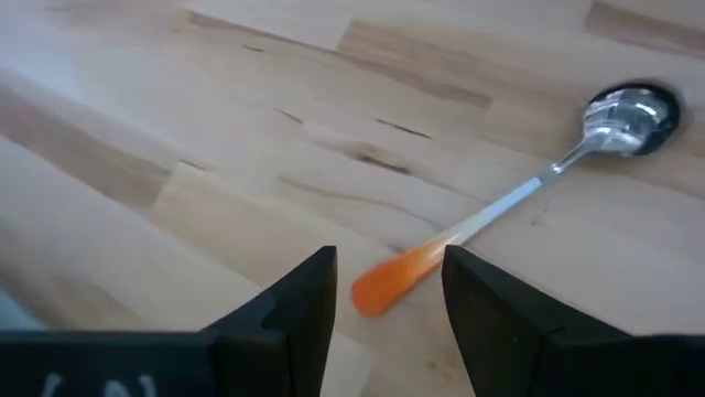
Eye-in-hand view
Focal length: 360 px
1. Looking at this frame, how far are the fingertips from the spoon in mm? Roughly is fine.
128 mm.
